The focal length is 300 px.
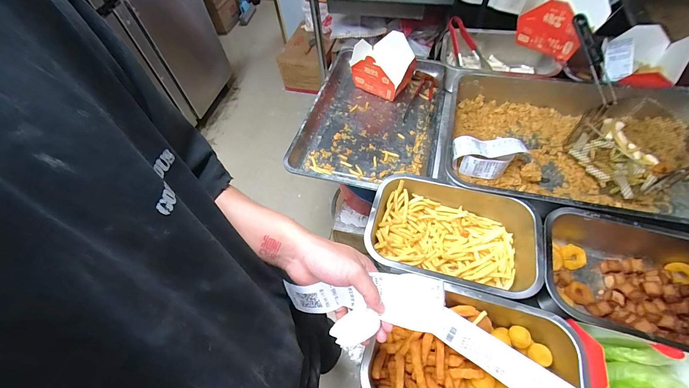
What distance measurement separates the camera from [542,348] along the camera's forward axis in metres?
0.502

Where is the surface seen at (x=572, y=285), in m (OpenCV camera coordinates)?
(0.442, 0.178, 0.581)

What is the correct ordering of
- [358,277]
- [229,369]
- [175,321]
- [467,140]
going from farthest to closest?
[467,140] → [358,277] → [229,369] → [175,321]

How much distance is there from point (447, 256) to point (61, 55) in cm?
61.4

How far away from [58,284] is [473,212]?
0.662 metres

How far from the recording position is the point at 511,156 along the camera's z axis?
0.682m

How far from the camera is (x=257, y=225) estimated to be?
35.8cm

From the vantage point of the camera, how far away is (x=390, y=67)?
1058 mm

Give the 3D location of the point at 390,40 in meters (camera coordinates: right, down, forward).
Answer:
(0.150, -0.499, 0.974)

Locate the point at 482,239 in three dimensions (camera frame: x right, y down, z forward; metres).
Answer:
(0.298, 0.099, 0.646)

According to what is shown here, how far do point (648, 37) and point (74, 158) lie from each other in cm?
117.1

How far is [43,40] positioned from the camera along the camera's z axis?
0.594 ft

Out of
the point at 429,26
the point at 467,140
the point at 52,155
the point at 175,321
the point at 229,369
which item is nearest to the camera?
the point at 52,155

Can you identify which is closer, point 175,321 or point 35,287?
point 35,287

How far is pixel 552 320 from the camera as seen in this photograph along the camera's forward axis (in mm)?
471

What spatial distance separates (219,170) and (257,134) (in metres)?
1.931

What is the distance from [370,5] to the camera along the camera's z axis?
4.773ft

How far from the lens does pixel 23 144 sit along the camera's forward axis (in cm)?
15.8

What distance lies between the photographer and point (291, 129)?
6.994ft

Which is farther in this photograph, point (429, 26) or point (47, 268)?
point (429, 26)

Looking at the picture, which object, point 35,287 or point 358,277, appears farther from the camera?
point 358,277

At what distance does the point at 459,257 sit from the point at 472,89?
1.573ft

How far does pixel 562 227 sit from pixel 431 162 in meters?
0.324
